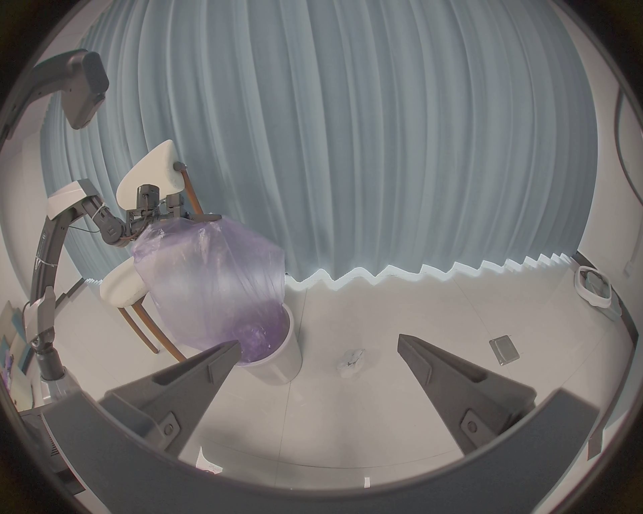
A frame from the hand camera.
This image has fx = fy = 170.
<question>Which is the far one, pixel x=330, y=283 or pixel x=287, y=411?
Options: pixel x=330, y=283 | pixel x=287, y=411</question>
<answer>pixel x=330, y=283</answer>
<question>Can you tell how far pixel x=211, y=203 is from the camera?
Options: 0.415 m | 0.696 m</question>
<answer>0.696 m</answer>
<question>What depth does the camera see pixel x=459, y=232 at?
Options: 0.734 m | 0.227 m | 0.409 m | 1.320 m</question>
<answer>0.734 m</answer>
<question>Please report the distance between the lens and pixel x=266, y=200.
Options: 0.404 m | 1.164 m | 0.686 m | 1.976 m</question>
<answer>0.686 m</answer>
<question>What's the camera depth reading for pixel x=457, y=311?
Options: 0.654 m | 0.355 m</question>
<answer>0.654 m</answer>
